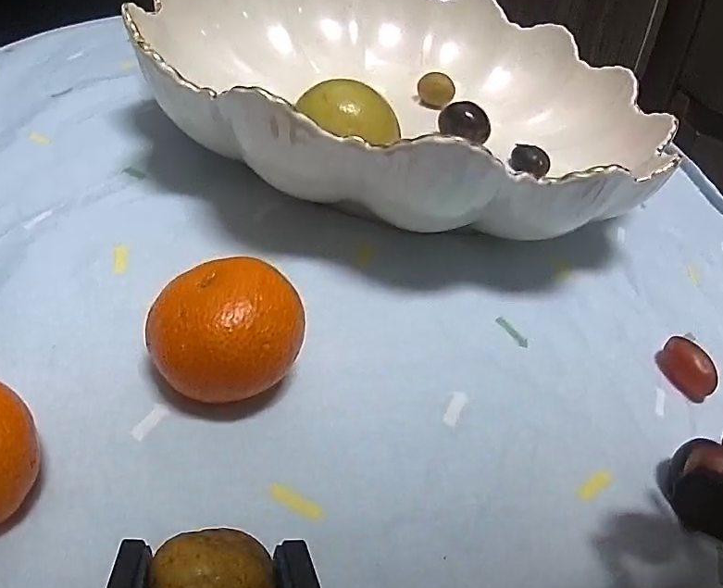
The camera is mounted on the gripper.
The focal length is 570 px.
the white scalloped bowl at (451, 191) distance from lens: 18.6cm.
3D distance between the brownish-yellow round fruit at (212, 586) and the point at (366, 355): 11.0cm.
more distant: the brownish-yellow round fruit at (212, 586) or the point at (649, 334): The point at (649, 334).
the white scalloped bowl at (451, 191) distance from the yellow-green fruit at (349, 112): 6.1cm.
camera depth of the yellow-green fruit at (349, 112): 22.2cm.
